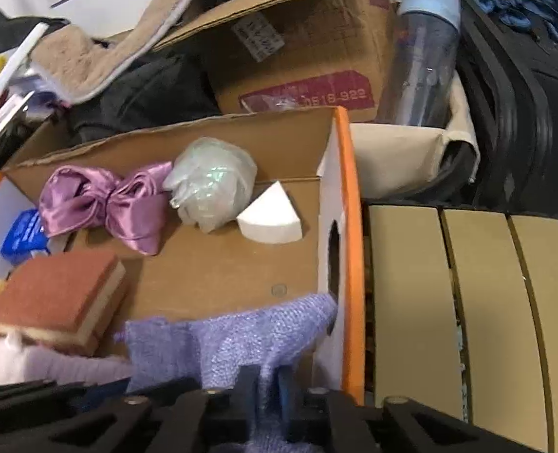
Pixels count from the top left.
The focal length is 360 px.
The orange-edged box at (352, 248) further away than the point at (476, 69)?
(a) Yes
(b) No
b
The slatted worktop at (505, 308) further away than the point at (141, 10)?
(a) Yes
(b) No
b
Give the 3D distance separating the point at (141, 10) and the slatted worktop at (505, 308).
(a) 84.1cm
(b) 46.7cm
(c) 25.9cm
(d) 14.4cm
a
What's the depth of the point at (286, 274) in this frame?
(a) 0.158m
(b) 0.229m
b
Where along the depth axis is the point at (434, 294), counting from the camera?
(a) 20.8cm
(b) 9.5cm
a
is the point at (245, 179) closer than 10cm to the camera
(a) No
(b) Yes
a
